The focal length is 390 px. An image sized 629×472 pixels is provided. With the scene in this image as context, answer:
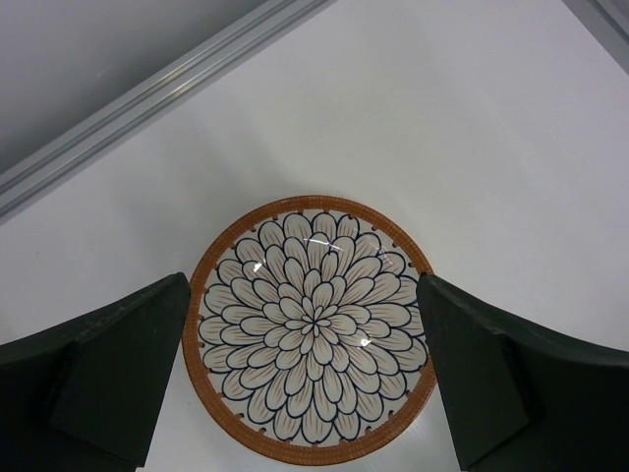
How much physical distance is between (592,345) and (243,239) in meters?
0.265

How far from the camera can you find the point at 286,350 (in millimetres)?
319

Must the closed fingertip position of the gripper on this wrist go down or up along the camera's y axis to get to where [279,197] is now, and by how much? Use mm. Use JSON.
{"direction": "up", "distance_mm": 54}

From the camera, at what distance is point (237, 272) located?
0.320 meters

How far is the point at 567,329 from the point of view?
332 mm

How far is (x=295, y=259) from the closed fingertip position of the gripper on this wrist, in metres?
0.180

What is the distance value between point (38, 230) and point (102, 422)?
1.042 feet

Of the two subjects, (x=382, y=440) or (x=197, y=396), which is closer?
(x=382, y=440)

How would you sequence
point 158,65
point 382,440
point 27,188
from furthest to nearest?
point 158,65, point 27,188, point 382,440

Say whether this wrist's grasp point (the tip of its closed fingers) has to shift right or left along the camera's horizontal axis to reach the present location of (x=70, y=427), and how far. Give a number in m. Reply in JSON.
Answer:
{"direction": "left", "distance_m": 0.044}

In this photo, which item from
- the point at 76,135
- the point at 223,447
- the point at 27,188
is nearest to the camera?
the point at 223,447

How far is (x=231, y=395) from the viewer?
0.982ft

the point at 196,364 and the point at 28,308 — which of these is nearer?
the point at 196,364

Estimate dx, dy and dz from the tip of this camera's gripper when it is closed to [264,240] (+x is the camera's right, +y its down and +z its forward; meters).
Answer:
(-0.038, -0.015, 0.172)

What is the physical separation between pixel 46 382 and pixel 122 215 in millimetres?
299

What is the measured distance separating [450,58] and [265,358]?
32.8 centimetres

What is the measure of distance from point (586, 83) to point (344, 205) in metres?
0.275

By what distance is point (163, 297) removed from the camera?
0.125 metres

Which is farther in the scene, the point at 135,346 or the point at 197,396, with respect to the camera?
the point at 197,396

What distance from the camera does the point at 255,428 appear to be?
11.52 inches

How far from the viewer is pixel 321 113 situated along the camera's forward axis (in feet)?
1.178

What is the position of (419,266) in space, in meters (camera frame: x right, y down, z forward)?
(0.080, 0.024, 0.307)

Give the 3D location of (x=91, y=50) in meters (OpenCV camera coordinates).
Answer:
(-0.217, -0.178, 0.366)

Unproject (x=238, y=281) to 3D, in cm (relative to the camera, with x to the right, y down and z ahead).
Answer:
(-6.7, 3.8, 32.2)

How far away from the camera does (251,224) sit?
0.311 metres

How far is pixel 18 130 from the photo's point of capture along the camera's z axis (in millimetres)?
380

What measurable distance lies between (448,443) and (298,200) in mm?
237
